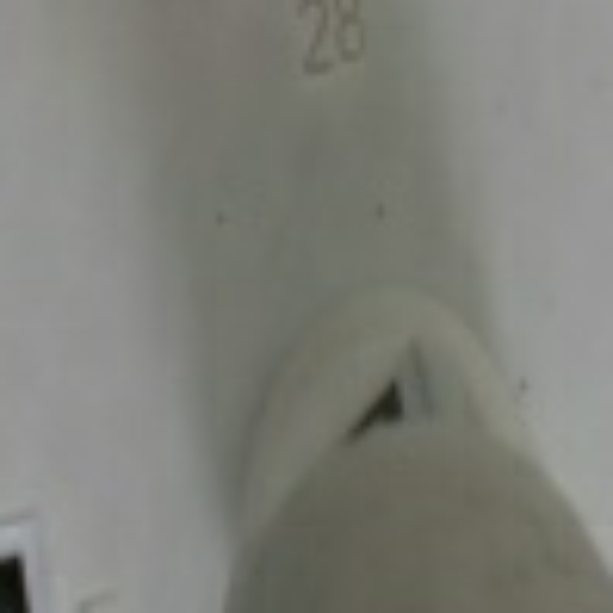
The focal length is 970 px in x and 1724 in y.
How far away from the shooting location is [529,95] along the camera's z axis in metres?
0.139

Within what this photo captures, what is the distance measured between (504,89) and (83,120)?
59 millimetres

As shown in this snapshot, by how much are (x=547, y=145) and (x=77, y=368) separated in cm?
7.0

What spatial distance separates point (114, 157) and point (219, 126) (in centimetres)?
1.5

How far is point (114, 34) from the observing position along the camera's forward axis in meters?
0.138

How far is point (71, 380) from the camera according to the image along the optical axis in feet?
0.466

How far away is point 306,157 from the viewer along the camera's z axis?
14.0 centimetres

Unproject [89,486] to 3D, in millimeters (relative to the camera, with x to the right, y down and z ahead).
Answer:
(-31, 15, 143)

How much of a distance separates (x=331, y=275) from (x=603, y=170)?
4.0 centimetres

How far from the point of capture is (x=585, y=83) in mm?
139

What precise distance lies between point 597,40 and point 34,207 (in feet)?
0.265

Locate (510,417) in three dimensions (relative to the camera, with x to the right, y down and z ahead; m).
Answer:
(0.029, 0.009, 0.138)

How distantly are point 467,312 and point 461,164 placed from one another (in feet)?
0.040

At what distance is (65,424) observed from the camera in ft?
0.468

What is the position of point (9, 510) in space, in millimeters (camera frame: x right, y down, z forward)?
(-42, 17, 143)

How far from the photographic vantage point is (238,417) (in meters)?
0.142

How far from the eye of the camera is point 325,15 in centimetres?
13.8

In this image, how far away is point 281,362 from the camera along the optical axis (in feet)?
0.465
